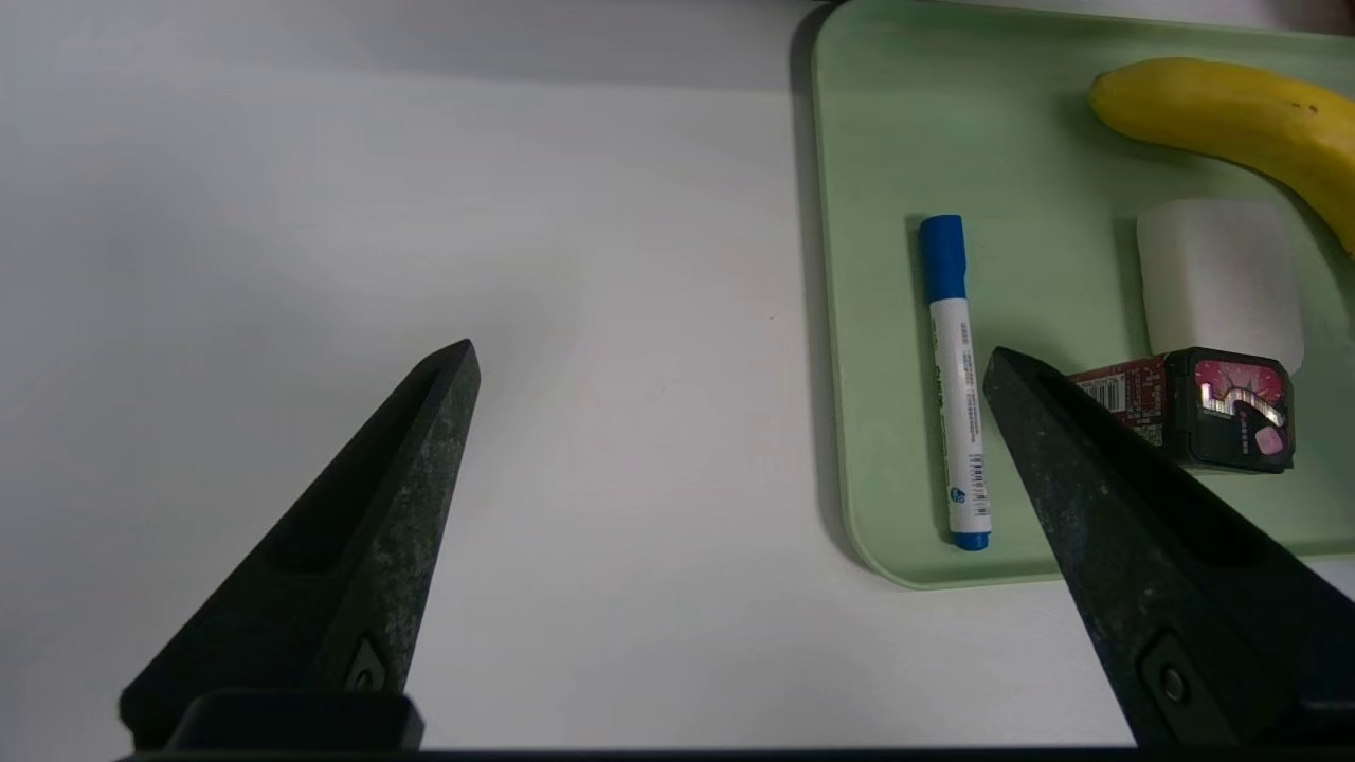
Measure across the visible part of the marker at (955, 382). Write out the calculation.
Physical size ≈ 14.3 cm
Opposite edges: (939, 216), (972, 550)
Apparent size = sqrt((972 - 939)^2 + (550 - 216)^2) = 336 px
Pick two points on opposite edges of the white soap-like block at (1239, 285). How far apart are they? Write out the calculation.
Physical size ≈ 6.7 cm
Opposite edges: (1143, 295), (1295, 280)
Apparent size = sqrt((1295 - 1143)^2 + (295 - 280)^2) = 153 px
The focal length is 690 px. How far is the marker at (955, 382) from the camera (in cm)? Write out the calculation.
Distance from the camera = focal length * physical size / apparent size = 690 * 14.3 / 336 = 29.4 cm
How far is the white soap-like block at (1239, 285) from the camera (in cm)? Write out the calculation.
Distance from the camera = focal length * physical size / apparent size = 690 * 6.7 / 153 = 30.2 cm
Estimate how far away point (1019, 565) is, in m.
0.297
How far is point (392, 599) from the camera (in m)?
0.084
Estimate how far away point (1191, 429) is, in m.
0.230
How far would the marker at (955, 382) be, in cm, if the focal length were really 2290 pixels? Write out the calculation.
Distance from the camera = focal length * physical size / apparent size = 2290 * 14.3 / 336 = 97.5 cm
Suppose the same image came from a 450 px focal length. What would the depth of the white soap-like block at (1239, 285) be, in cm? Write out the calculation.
Distance from the camera = focal length * physical size / apparent size = 450 * 6.7 / 153 = 19.7 cm
